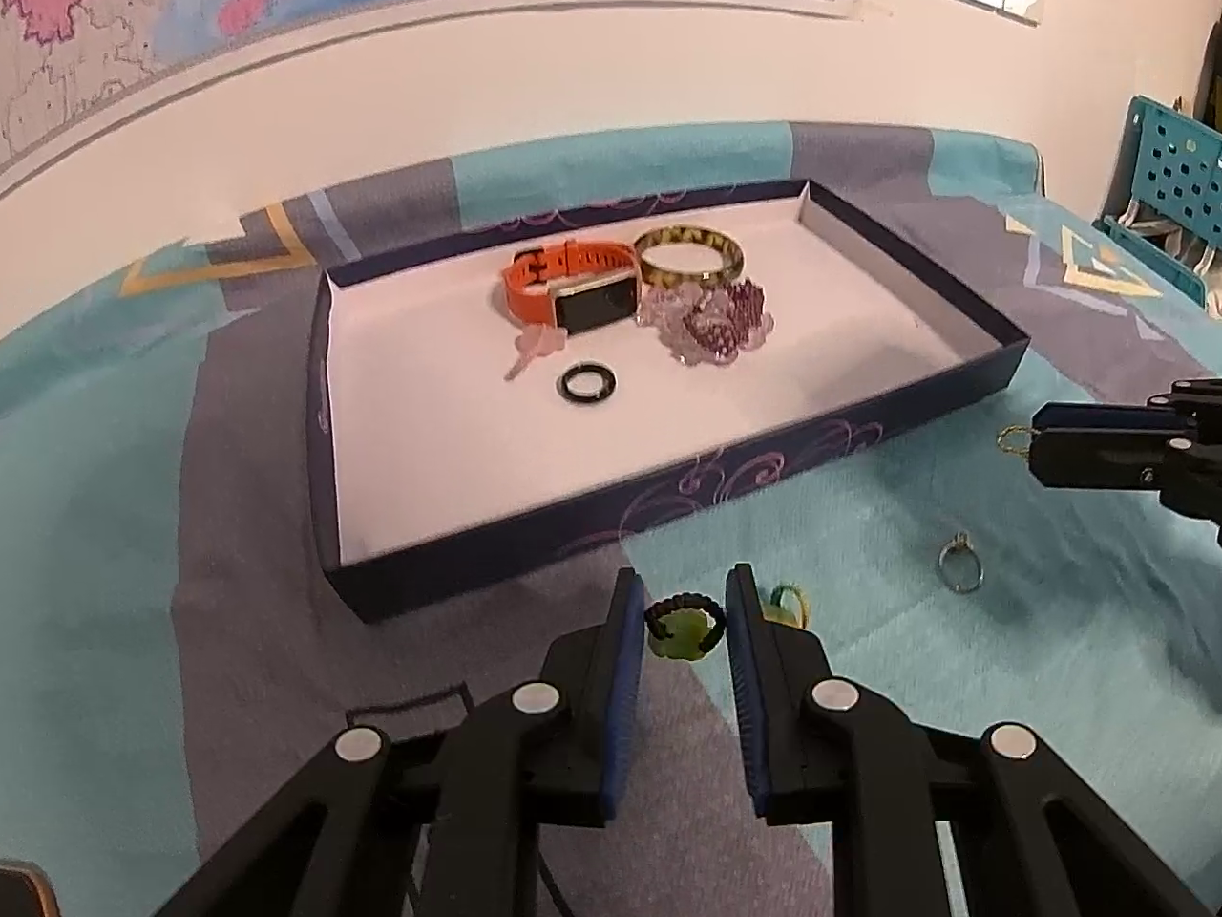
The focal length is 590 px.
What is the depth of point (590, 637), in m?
0.099
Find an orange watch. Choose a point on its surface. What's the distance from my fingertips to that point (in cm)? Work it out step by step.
Where the fingertips would meet: pixel (679, 588), depth ~ 13.1 cm
Orange watch: pixel (577, 287), depth ~ 24.7 cm
Forward = object depth - fingertip depth = 24.7 - 13.1 = 11.6 cm
Right of the fingertips ~ -4.5 cm
Down from the fingertips ~ -9.9 cm
Total distance = sqrt(forward**2 + right**2 + down**2) = sqrt(11.6**2 + (-4.5)**2 + (-9.9)**2) = 15.9 cm
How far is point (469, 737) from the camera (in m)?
0.070
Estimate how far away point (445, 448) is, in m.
0.210
